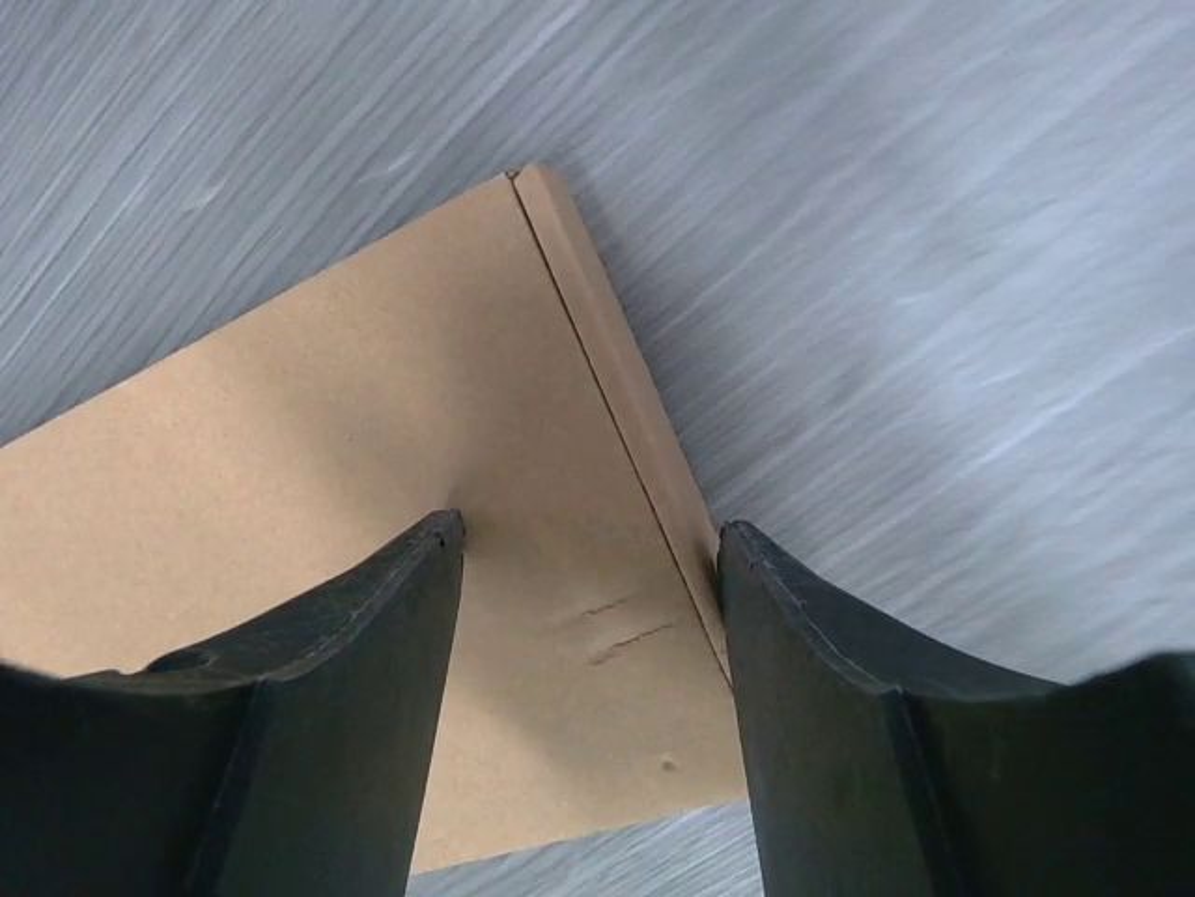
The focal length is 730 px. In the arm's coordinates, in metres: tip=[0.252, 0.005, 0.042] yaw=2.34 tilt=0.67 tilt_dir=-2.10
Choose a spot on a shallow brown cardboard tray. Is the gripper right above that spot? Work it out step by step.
Shallow brown cardboard tray: at (458, 365)
Spot straight below the gripper: (586, 536)
Gap right in the image ≈ -0.025 m
Gap up in the image ≈ 0.034 m
Image right, in the arm's axes = (cos(yaw), sin(yaw)) = (cos(2.34), sin(2.34)) = (-0.696, 0.718)
Image up, in the arm's axes = (-sin(yaw), cos(yaw)) = (-0.718, -0.696)
Move = gap right × image right + gap up × image up = -0.025 × (-0.696, 0.718) + 0.034 × (-0.718, -0.696) = (-0.007, -0.042) m
Goal = tip + move = (0.252, 0.005) + (-0.007, -0.042) = (0.245, -0.037) m
Length of the move = √((-0.007)² + (-0.042)²) = 0.043 m
Lined up (within 0.02 m)? 0.043 ≥ 0.02, so no
